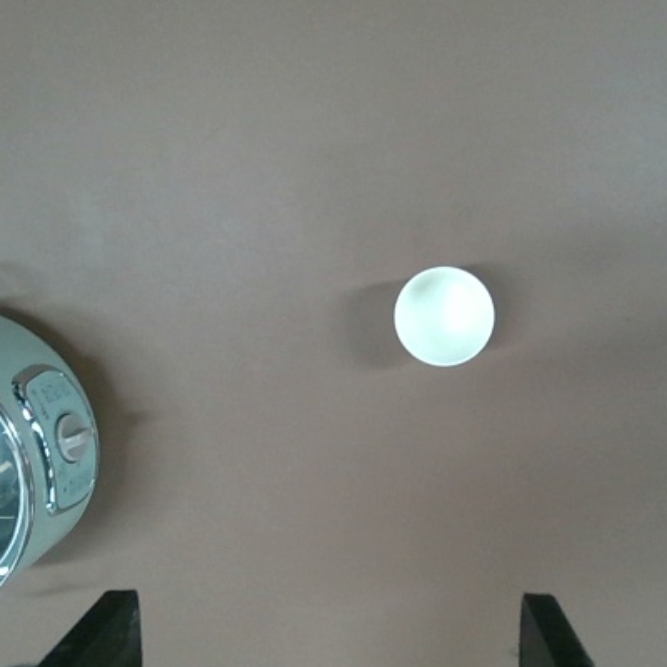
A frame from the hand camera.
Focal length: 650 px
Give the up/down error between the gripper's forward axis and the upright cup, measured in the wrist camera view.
up by 9 cm

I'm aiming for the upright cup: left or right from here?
right

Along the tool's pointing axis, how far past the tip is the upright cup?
37 cm

